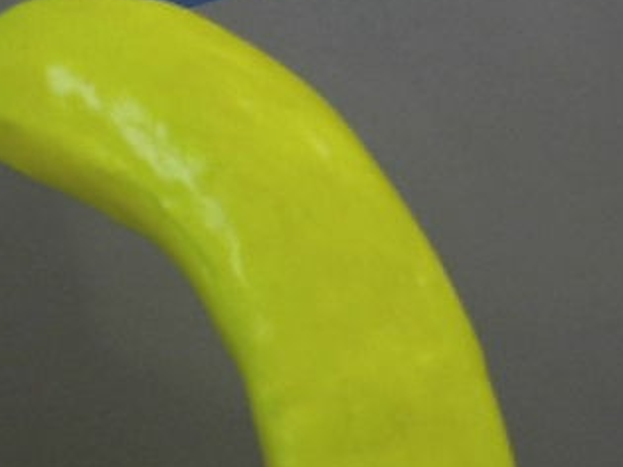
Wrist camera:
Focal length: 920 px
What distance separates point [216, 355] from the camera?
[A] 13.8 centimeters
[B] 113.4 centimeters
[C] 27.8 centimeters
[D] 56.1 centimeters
C
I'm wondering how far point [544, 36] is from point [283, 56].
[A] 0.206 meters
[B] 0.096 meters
B
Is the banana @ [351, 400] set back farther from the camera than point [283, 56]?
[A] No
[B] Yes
A
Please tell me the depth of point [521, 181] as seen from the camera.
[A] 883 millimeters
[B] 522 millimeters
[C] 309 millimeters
C
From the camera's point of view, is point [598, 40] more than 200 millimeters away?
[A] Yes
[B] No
A
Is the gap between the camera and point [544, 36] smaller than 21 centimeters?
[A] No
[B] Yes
A
